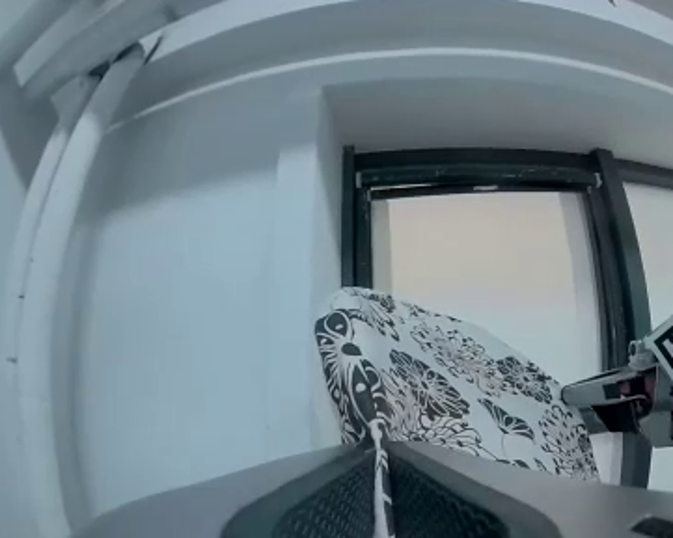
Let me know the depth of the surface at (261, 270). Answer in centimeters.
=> Maybe 59.6cm.
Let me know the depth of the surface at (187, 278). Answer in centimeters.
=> Maybe 64.9cm.
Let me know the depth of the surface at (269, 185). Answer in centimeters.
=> Maybe 61.8cm.
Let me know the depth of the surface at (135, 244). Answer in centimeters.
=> Maybe 70.6cm.
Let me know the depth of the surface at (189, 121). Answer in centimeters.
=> Maybe 71.0cm.
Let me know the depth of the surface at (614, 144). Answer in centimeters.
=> Maybe 56.4cm.
